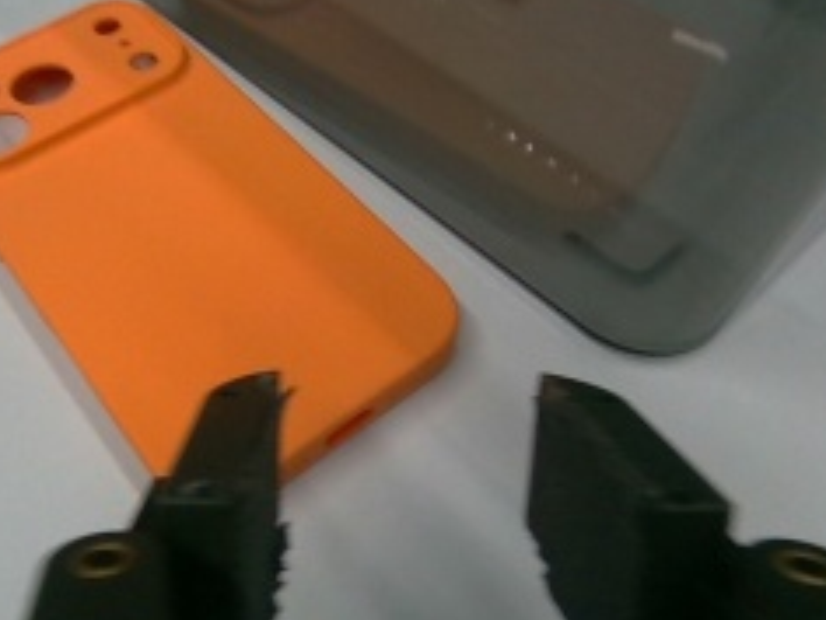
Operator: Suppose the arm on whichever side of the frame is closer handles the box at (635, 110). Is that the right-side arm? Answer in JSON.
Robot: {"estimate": "yes"}
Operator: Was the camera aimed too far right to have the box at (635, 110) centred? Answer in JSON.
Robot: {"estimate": "no"}
